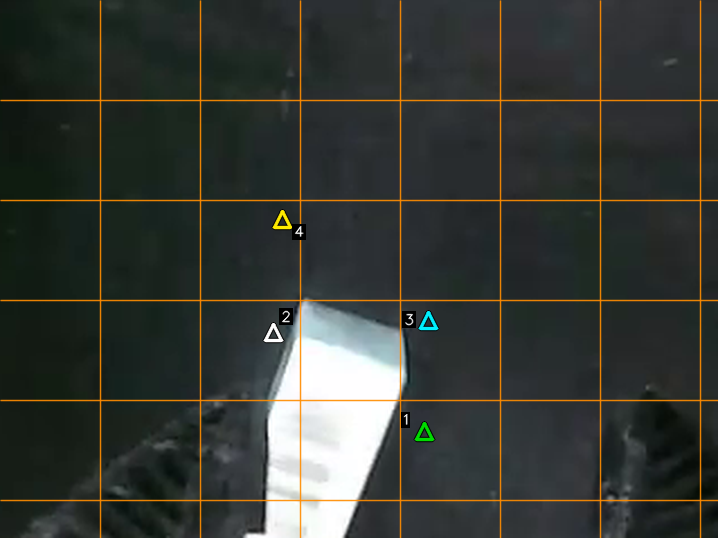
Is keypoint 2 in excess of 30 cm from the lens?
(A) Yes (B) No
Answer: B
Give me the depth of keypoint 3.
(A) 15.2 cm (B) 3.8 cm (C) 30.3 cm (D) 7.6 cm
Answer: A
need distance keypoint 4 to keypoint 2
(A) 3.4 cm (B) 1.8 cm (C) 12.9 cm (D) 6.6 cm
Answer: B
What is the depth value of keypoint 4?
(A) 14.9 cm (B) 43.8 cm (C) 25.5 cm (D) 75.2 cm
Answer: A
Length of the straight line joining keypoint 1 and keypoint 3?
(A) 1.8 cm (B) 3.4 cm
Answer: A
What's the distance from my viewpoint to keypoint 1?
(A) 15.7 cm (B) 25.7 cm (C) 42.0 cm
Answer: A
